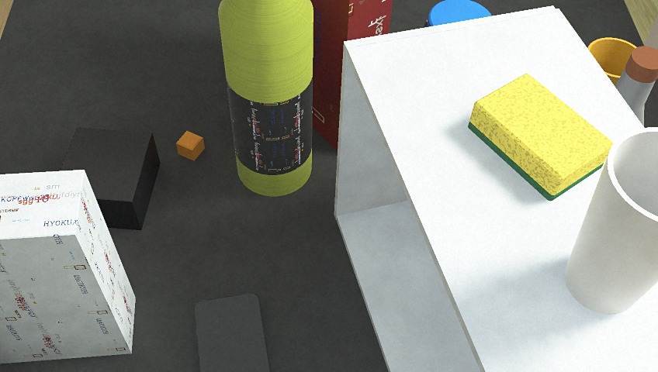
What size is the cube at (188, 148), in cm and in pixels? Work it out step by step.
Real size ≈ 2.9 cm
Endpoints: (185, 157), (195, 134)
Apparent size = √((195 - 185)² + (157 - 134)²) = 25 px
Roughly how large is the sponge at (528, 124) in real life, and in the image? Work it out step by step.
Real size ≈ 9.2 cm
Endpoints: (492, 91), (586, 177)
Apparent size = √((586 - 492)² + (177 - 91)²) = 127 px
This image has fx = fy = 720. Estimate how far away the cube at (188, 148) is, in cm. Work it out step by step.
Depth = focal length × real size / apparent size = 720 × 2.9 / 25 = 83.5 cm
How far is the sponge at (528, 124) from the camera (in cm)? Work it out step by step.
Depth = focal length × real size / apparent size = 720 × 9.2 / 127 = 52.2 cm
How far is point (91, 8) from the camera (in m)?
1.010
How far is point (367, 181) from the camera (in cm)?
76.3
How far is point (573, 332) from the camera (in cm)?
44.9
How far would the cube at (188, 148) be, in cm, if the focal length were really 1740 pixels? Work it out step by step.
Depth = focal length × real size / apparent size = 1740 × 2.9 / 25 = 201.8 cm
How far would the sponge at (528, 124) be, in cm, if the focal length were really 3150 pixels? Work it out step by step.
Depth = focal length × real size / apparent size = 3150 × 9.2 / 127 = 228.2 cm
